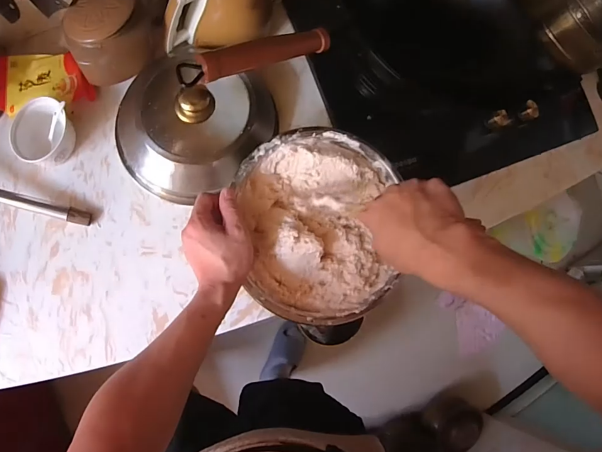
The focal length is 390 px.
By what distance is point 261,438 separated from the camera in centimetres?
40.4

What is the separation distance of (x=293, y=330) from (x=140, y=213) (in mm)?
815

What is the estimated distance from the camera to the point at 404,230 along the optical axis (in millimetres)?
331

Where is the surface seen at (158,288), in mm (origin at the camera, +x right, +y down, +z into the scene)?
(-196, 88, 505)

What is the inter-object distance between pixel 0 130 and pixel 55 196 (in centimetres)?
18.9

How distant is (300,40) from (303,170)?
0.165 m

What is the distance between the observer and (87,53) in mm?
441

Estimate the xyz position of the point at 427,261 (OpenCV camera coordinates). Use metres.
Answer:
(0.104, 0.029, 0.306)

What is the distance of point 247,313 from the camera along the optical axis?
0.531 metres

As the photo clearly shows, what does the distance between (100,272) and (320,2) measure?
59.1 cm

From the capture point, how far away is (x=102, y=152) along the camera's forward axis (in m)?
0.516

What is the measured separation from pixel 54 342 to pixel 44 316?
4.2 centimetres

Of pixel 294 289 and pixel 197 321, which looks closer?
pixel 197 321

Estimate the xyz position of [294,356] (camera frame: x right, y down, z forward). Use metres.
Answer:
(-0.020, 0.415, 1.186)

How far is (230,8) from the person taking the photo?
0.490 m

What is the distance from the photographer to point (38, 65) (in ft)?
1.596

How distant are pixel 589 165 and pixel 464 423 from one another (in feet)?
2.861

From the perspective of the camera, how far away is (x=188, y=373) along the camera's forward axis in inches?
13.91

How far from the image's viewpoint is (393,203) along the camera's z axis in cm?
34.7
